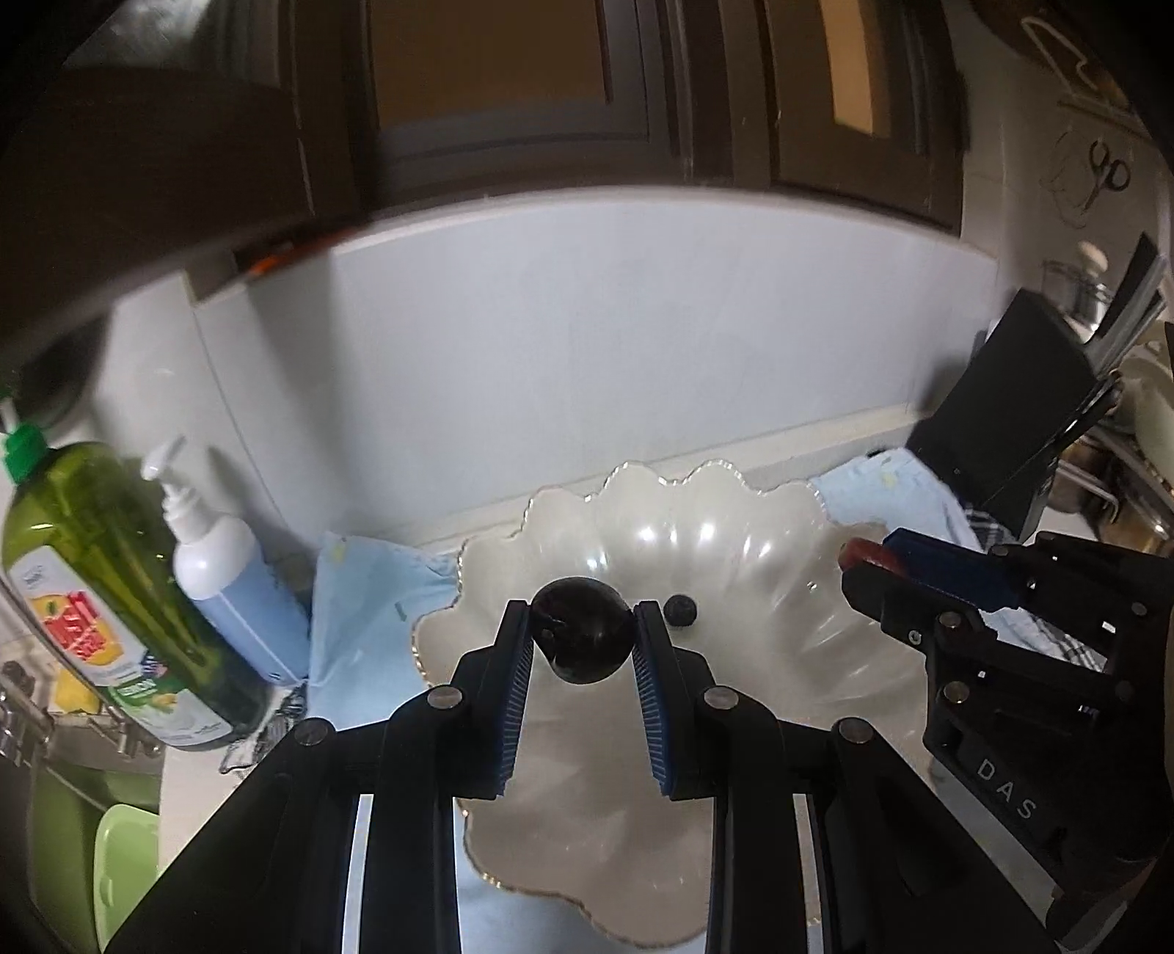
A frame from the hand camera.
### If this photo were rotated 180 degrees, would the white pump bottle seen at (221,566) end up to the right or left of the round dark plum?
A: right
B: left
A: right

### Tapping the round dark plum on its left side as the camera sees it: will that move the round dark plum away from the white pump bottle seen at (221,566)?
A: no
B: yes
B: yes

